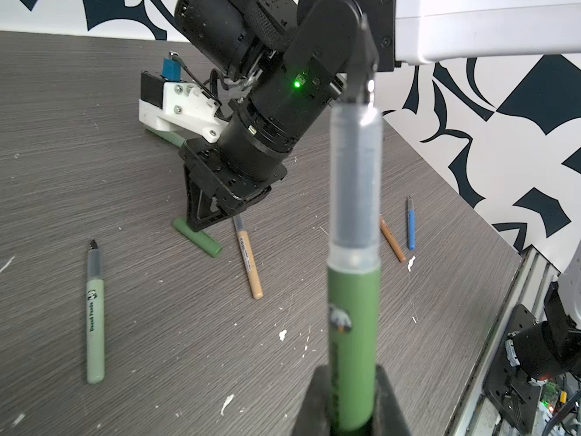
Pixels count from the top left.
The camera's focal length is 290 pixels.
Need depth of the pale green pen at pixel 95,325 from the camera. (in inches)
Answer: About 11.0 in.
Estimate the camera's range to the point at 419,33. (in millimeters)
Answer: 173 mm, roughly.
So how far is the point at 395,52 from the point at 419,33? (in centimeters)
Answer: 1.7 cm or so.
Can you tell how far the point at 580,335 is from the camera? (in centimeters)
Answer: It's about 28.3 cm away.
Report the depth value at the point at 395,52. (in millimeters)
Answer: Roughly 183 mm.
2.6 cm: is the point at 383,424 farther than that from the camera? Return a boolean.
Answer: true
